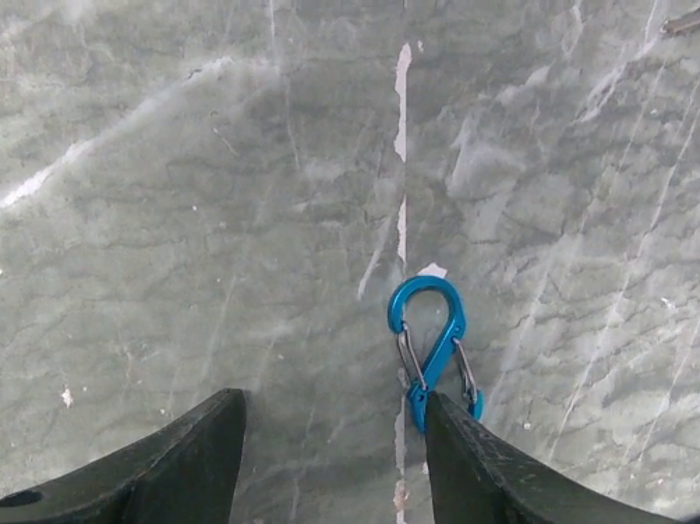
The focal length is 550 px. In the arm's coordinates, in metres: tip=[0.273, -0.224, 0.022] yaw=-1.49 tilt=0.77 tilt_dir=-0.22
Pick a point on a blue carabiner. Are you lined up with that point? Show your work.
Blue carabiner: at (432, 344)
Spot straight below the gripper: (348, 396)
Gap right in the image ≈ 0.026 m
Gap up in the image ≈ 0.014 m
Image right, in the arm's axes = (cos(yaw), sin(yaw)) = (cos(-1.49), sin(-1.49)) = (0.081, -0.997)
Image up, in the arm's axes = (-sin(yaw), cos(yaw)) = (0.997, 0.081)
Move = gap right · image right + gap up · image up = 0.026 · (0.081, -0.997) + 0.014 · (0.997, 0.081) = (0.016, -0.025) m
Goal = tip + move = (0.273, -0.224) + (0.016, -0.025) = (0.289, -0.249) m
Length of the move = √(0.016² + (-0.025)²) = 0.030 m
Lined up (within 0.02 m)? 0.030 ≥ 0.02, so no
